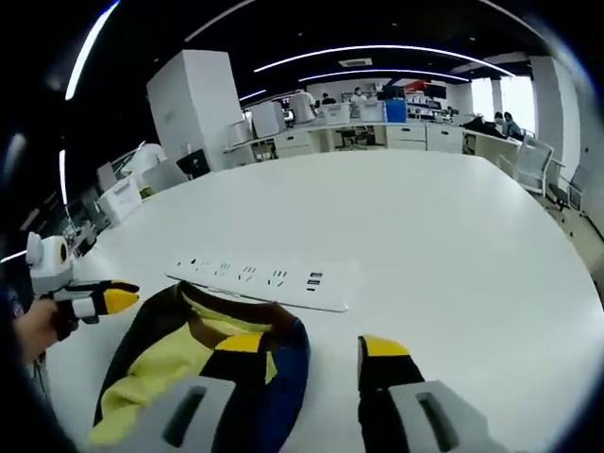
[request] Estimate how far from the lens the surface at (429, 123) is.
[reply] 149.8 centimeters
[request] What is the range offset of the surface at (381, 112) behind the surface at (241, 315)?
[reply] 140.0 centimeters
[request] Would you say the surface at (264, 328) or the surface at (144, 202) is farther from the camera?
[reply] the surface at (144, 202)
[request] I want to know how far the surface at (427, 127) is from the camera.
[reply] 138.3 centimeters
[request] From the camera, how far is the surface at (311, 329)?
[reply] 16.4 centimeters
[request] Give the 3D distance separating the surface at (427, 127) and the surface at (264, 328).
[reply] 202.9 centimeters
